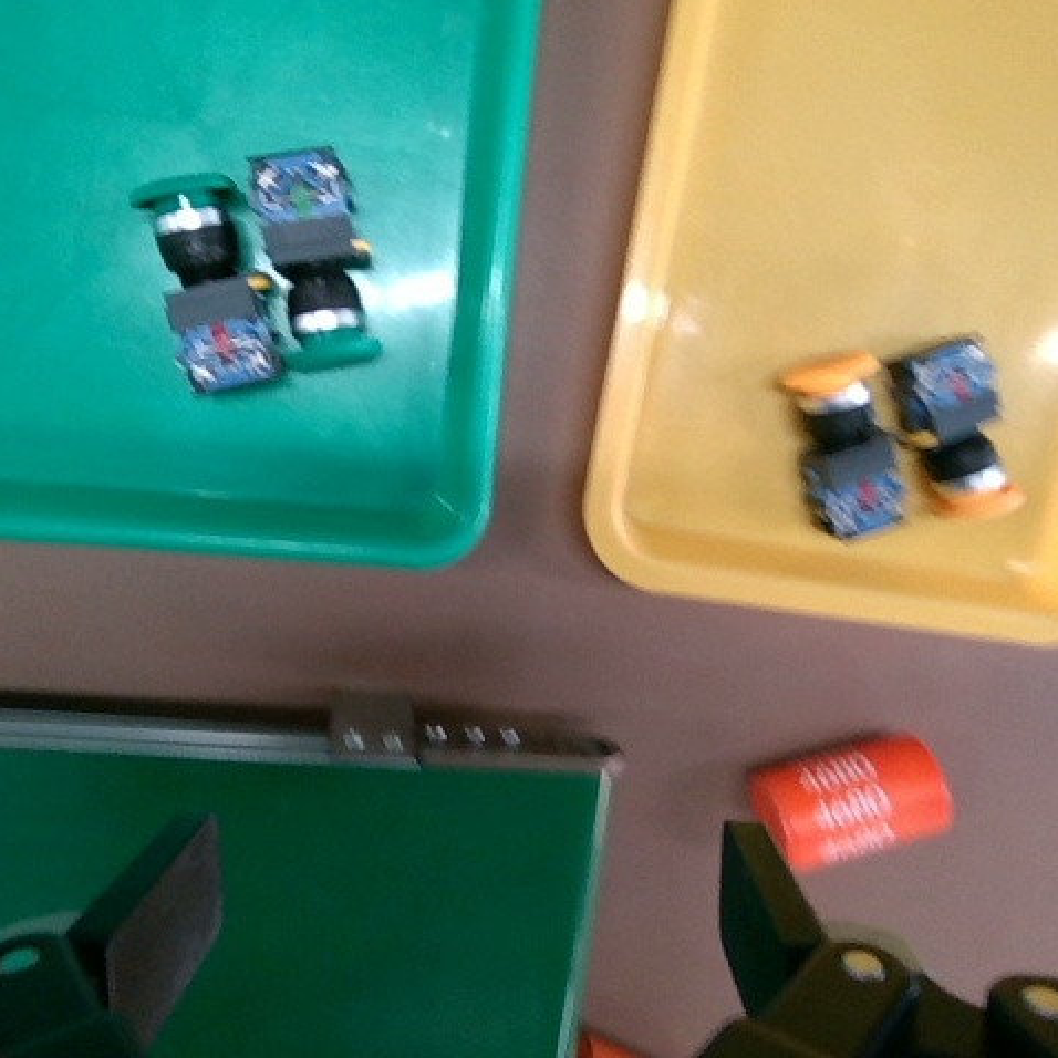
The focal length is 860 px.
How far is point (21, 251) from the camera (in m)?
0.337
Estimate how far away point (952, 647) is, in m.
0.428
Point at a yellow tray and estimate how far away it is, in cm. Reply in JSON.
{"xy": [862, 173], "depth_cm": 37.6}
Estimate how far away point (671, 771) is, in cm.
41.9
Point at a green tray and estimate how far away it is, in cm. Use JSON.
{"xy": [156, 514], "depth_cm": 34.9}
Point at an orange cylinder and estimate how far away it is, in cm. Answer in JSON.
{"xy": [853, 804], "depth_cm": 39.5}
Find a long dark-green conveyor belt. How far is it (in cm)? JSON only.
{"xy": [386, 904], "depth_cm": 33.3}
